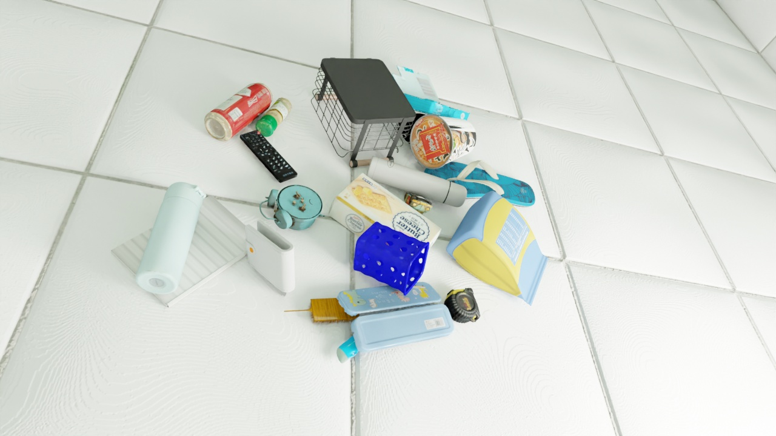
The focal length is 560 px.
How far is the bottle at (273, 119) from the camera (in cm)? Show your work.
Edges: (287, 99), (259, 133)
Physical size ~ 9.9 cm
Size in the image = sqrt((287 - 259)**2 + (133 - 99)**2) = 44 px
Distance from the camera = focal length * physical size / size in the image = 560 * 9.9 / 44 = 126.0 cm
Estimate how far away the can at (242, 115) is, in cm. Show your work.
Edges: (208, 133), (269, 90)
Physical size ~ 16.0 cm
Size in the image = sqrt((269 - 208)**2 + (133 - 90)**2) = 75 px
Distance from the camera = focal length * physical size / size in the image = 560 * 16.0 / 75 = 119.5 cm
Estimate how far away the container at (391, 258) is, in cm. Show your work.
Edges: (355, 244), (423, 270)
Physical size ~ 13.6 cm
Size in the image = sqrt((423 - 355)**2 + (270 - 244)**2) = 73 px
Distance from the camera = focal length * physical size / size in the image = 560 * 13.6 / 73 = 104.3 cm
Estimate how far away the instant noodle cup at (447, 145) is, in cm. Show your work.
Edges: (409, 141), (476, 141)
Physical size ~ 15.6 cm
Size in the image = 476 - 409 = 67 px
Distance from the camera = focal length * physical size / size in the image = 560 * 15.6 / 67 = 130.4 cm
